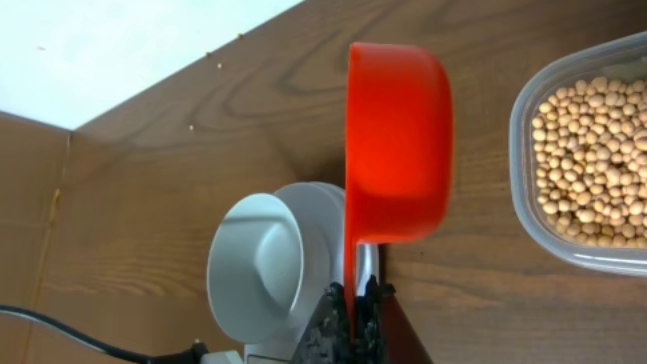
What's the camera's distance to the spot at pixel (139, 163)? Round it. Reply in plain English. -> Somewhere near 0.73 m.
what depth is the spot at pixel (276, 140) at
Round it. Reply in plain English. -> 0.50 m from the camera.
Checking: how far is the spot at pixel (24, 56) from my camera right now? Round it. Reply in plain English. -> Roughly 0.69 m from the viewpoint.
